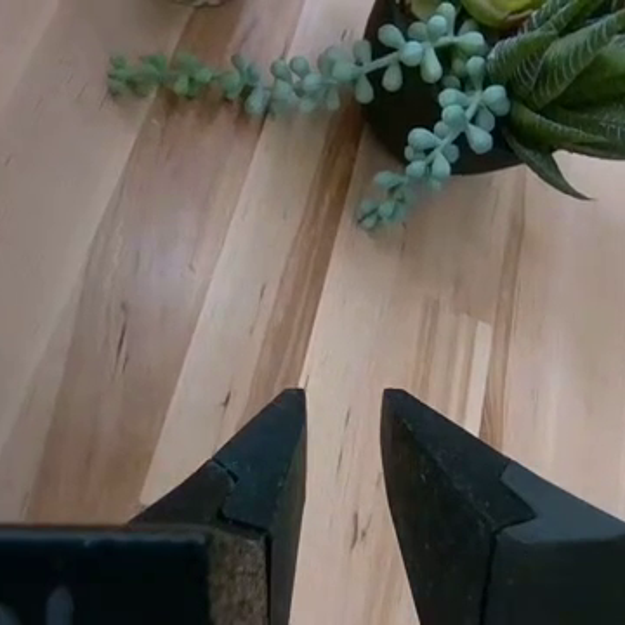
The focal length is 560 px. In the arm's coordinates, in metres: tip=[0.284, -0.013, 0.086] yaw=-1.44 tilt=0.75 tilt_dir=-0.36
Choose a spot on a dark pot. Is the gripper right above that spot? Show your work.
Dark pot: pixel (405, 110)
Where the gripper would land: (216, 449)
Offset right in the image ≈ 0.063 m
Offset up in the image ≈ 0.133 m
Image right, in the arm's axes = (cos(yaw), sin(yaw)) = (cos(-1.44), sin(-1.44)) = (0.130, -0.991)
Image up, in the arm's axes = (-sin(yaw), cos(yaw)) = (0.991, 0.130)
Move = offset right * image right + offset up * image up = 0.063 * (0.130, -0.991) + 0.133 * (0.991, 0.130) = (0.140, -0.045) m
Target = tip + move = (0.284, -0.013) + (0.140, -0.045) = (0.424, -0.058) m
Length of the move = sqrt(0.140^2 + (-0.045)^2) = 0.147 m
Lined up (within 0.02 m)? 0.147 >= 0.02, so no
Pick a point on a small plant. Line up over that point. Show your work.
Small plant: pixel (575, 78)
Where the gripper would land: (216, 449)
Offset right in the image ≈ 0.091 m
Offset up in the image ≈ 0.115 m
Image right, in the arm's axes = (cos(yaw), sin(yaw)) = (cos(-1.44), sin(-1.44)) = (0.130, -0.991)
Image up, in the arm's axes = (-sin(yaw), cos(yaw)) = (0.991, 0.130)
Move = offset right * image right + offset up * image up = 0.091 * (0.130, -0.991) + 0.115 * (0.991, 0.130) = (0.126, -0.075) m
Target = tip + move = (0.284, -0.013) + (0.126, -0.075) = (0.410, -0.088) m
Length of the move = sqrt(0.126^2 + (-0.075)^2) = 0.147 m
Already lined up (within 0.02 m)? 0.147 >= 0.02, so no
